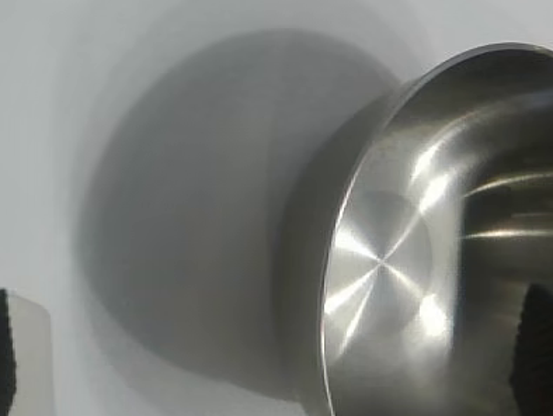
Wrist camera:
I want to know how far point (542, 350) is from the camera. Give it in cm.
Approx. 11.6 centimetres.
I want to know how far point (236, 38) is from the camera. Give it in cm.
Approx. 35.1 centimetres.
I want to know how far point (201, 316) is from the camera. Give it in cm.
Approx. 34.7 centimetres.
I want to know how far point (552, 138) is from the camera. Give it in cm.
Approx. 33.9 centimetres.
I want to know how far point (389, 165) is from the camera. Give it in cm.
Approx. 36.7 centimetres.
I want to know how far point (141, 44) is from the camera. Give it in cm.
Approx. 32.5 centimetres.
